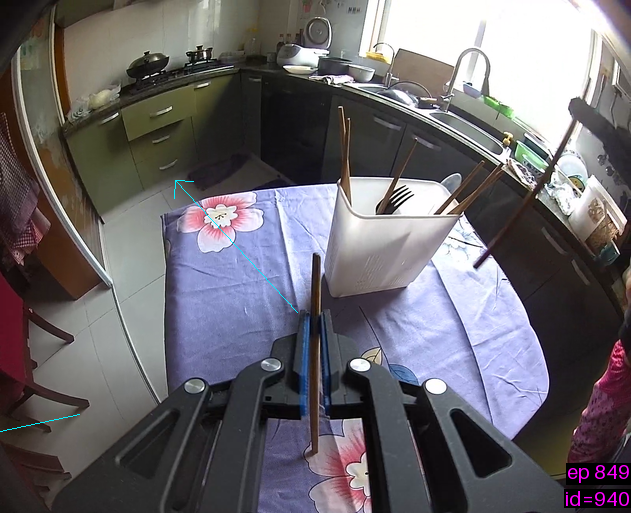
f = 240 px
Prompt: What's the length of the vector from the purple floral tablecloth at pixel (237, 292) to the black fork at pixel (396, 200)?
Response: 24.5cm

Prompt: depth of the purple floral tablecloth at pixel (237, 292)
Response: 33.1cm

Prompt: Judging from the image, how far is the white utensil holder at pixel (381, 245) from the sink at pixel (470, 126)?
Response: 117.7cm

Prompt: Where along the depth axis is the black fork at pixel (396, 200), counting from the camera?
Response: 26.8cm

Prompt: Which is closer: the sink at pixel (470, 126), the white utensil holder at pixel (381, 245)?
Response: The white utensil holder

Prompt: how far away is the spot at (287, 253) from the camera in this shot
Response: 38.1cm

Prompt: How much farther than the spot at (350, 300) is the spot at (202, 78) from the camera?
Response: 81.7cm

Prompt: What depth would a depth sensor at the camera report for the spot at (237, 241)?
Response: 39.0cm

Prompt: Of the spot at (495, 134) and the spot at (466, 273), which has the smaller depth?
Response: The spot at (466, 273)

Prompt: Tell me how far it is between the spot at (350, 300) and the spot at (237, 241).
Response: 20.7cm

